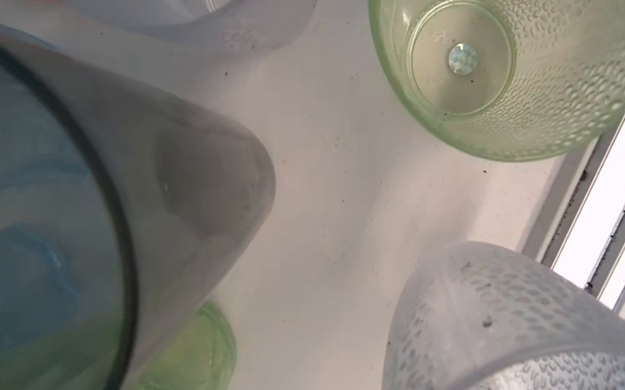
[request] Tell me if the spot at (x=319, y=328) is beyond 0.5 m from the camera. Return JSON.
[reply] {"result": false}
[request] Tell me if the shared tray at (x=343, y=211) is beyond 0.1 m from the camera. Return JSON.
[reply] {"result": true}
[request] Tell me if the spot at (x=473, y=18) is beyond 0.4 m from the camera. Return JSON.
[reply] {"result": false}
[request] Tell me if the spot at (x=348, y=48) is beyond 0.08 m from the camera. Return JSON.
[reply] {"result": true}
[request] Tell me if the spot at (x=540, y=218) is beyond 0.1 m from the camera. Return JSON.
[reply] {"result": true}
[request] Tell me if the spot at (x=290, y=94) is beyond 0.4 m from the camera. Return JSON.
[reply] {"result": false}
